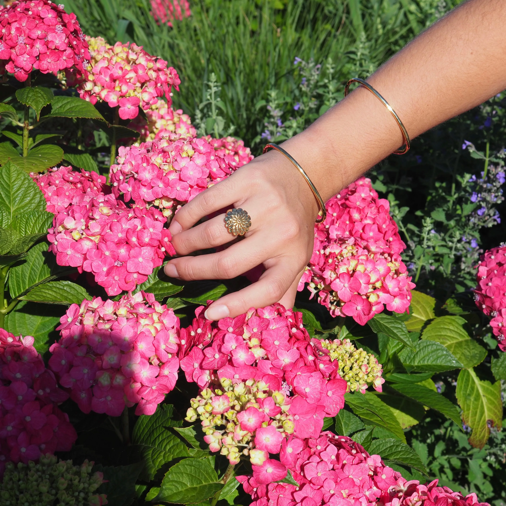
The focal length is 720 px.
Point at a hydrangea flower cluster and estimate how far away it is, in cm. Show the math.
Pixel: (267, 380)
Edges: (188, 380), (381, 371)
Apparent size = √((381 - 188)² + (380 - 371)²) = 193 px
Actual size ≈ 12.3 cm
Distance from the camera = focal length × actual size / apparent size = 720 × 12.3 / 193 = 45.9 cm
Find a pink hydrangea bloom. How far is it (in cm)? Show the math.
Pixel: (340, 478)
Edges: (239, 476), (486, 504)
Apparent size = √((486 - 239)² + (504 - 476)²) = 249 px
Actual size ≈ 16.4 cm
Distance from the camera = focal length × actual size / apparent size = 720 × 16.4 / 249 = 47.4 cm
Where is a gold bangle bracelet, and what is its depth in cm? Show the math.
Pixel: (306, 177)
Edges: (271, 143), (326, 216)
Apparent size = √((326 - 271)² + (216 - 143)²) = 91 px
Actual size ≈ 7.2 cm
Distance from the camera = focal length × actual size / apparent size = 720 × 7.2 / 91 = 57.0 cm
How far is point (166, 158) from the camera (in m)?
0.565
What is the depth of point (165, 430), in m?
0.512
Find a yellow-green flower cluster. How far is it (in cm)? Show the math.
Pixel: (232, 417)
Edges: (187, 420), (289, 408)
Apparent size = √((289 - 187)² + (420 - 408)²) = 103 px
Actual size ≈ 6.3 cm
Distance from the camera = focal length × actual size / apparent size = 720 × 6.3 / 103 = 44.0 cm
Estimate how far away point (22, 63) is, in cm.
61.6
